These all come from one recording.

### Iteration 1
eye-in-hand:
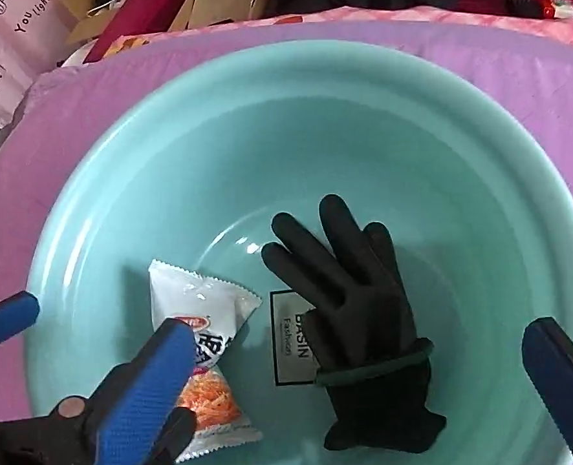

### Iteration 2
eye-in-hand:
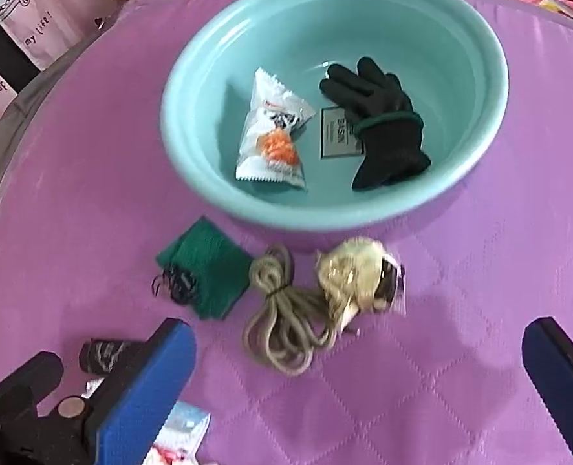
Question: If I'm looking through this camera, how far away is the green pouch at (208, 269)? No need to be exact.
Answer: Along the camera's viewing axis, the green pouch at (208, 269) is 33 centimetres out.

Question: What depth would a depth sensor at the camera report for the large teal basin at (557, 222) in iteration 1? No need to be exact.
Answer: The distance between the lens and the large teal basin at (557, 222) in iteration 1 is 12 centimetres.

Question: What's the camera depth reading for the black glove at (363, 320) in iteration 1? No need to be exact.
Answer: The distance from the camera to the black glove at (363, 320) in iteration 1 comes out to 19 centimetres.

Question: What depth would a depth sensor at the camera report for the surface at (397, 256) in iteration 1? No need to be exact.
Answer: The surface at (397, 256) in iteration 1 is at a depth of 22 centimetres.

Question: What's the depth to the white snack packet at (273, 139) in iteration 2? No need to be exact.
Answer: The white snack packet at (273, 139) in iteration 2 sits 31 centimetres from the camera.

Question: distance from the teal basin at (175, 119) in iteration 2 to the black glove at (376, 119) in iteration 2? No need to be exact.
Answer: The actual distance between the teal basin at (175, 119) in iteration 2 and the black glove at (376, 119) in iteration 2 is close to 16 centimetres.

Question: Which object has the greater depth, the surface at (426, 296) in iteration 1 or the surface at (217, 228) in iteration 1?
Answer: Between the surface at (426, 296) in iteration 1 and the surface at (217, 228) in iteration 1, the greater distance from the camera belongs to the surface at (217, 228) in iteration 1.

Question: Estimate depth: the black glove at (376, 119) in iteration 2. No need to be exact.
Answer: The scene depth at the black glove at (376, 119) in iteration 2 is 30 centimetres.

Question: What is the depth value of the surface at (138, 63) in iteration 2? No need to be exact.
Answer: The surface at (138, 63) in iteration 2 sits 47 centimetres from the camera.

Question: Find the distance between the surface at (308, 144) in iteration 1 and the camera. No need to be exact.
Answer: The surface at (308, 144) in iteration 1 has a depth from the camera of 23 centimetres.

